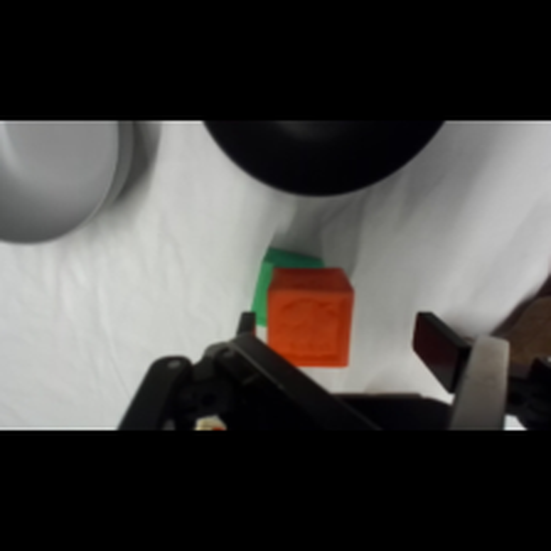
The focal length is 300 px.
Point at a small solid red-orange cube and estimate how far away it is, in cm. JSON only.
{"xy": [308, 311], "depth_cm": 19.4}
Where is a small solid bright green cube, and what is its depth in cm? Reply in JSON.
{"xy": [274, 259], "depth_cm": 26.9}
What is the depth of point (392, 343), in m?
0.306
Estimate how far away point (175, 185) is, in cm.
26.9
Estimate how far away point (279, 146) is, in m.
0.237
